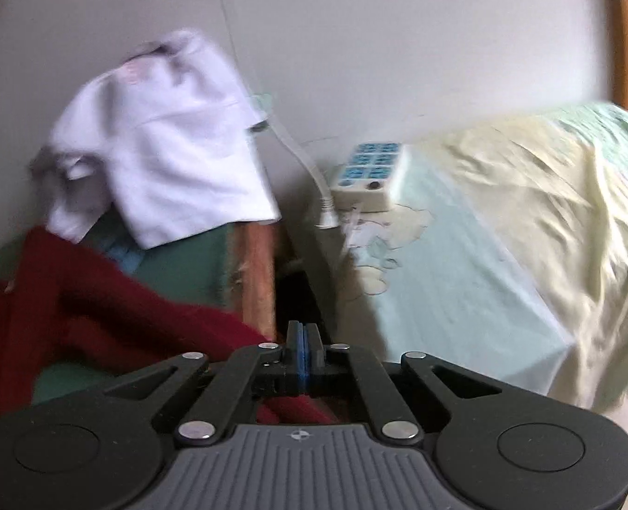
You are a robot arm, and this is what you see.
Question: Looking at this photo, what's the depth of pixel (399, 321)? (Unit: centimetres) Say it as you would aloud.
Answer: Thirty-five centimetres.

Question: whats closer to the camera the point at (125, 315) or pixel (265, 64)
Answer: The point at (125, 315).

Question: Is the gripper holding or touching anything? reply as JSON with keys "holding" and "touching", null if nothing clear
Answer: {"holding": null, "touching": null}

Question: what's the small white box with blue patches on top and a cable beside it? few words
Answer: a power strip

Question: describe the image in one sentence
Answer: A black two-fingered gripper is in front of a white garment and a dark red cloth on the left, with a white power strip and a surface draped in pale fabric to the right, against a plain light wall.

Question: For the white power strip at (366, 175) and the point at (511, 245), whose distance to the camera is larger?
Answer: The white power strip.

